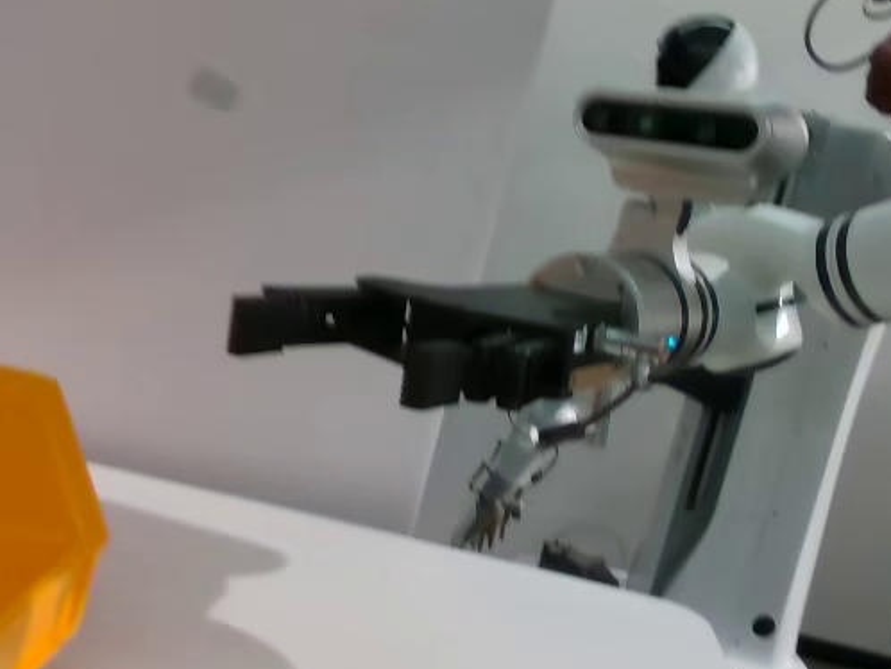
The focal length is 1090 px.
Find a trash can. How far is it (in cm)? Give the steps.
Location: (36, 542)
Endpoints: (54, 381), (54, 653)
Span in pixels = 653 - 381 = 272 px
Physical span ≈ 10.2 cm
Distance from the camera = focal length × physical span / span in pixels = 1090 × 10.2 / 272 = 40.9 cm
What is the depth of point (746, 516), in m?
1.995
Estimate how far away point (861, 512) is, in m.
2.930
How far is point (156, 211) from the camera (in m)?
0.728
